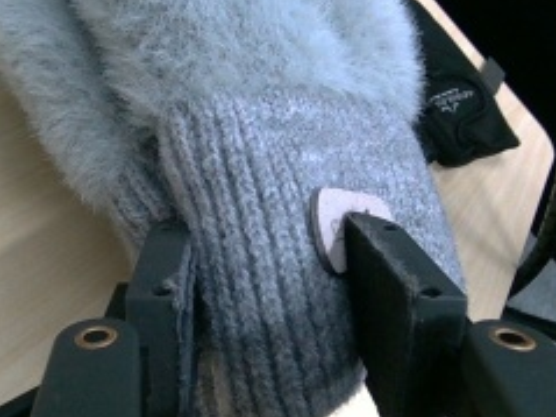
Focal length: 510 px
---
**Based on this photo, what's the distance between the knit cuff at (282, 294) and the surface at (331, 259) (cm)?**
1.2 cm

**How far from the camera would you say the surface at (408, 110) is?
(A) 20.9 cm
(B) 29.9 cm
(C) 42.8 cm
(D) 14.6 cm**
D

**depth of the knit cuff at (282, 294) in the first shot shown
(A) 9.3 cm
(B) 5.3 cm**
A

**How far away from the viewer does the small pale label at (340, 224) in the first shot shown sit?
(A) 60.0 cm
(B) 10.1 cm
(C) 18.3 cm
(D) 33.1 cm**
B

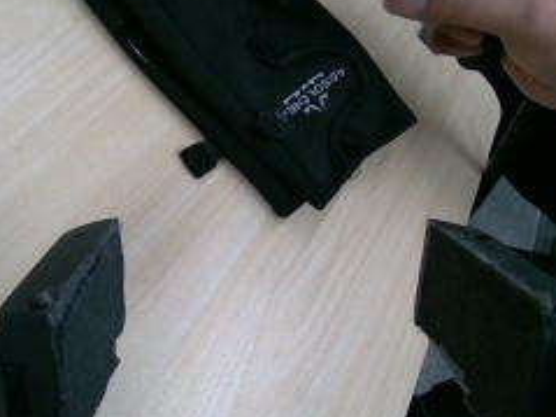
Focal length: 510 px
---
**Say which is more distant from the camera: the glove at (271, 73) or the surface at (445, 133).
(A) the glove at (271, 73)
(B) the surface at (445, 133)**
B

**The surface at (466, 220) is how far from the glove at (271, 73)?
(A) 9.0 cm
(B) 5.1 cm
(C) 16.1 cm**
C

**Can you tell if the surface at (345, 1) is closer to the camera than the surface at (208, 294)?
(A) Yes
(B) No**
B

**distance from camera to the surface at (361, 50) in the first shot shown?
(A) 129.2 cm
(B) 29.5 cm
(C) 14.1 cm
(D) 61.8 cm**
C

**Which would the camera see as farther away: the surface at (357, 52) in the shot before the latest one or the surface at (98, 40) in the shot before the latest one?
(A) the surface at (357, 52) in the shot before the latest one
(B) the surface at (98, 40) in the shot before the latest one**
A

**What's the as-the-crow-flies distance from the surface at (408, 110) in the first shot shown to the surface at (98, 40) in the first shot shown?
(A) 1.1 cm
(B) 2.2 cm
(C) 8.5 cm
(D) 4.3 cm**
C

